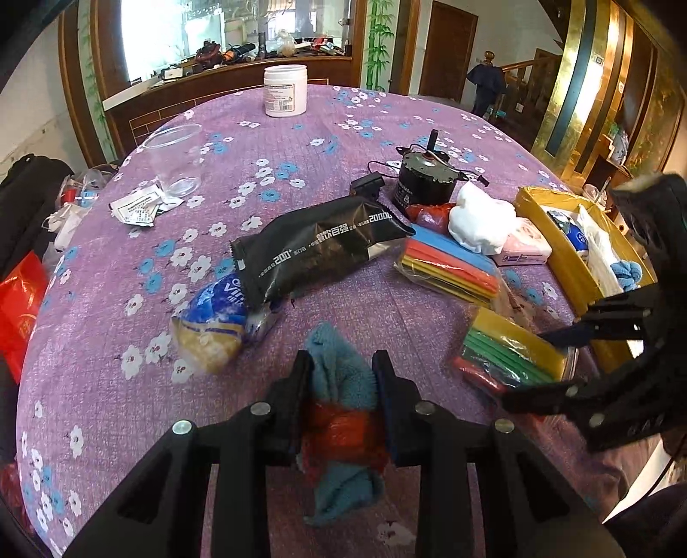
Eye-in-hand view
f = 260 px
| distance the spot at pixel x=442, y=369 to the spot at pixel x=333, y=414 (m) | 0.101 |
| farther object (the spot at pixel x=159, y=222 | the spot at pixel x=476, y=200) | spot at pixel x=159, y=222 |
| closer: the spot at pixel x=306, y=133 or the spot at pixel x=333, y=414 | spot at pixel x=333, y=414 |
| range to the spot at pixel x=442, y=369 (m) | 0.161 |
| camera range to the spot at pixel x=235, y=426 (m) | 0.067 |
| distance the spot at pixel x=159, y=222 to the spot at pixel x=306, y=133 (m) | 0.273 |
| viewer distance to the spot at pixel x=559, y=237 (m) | 0.205 |
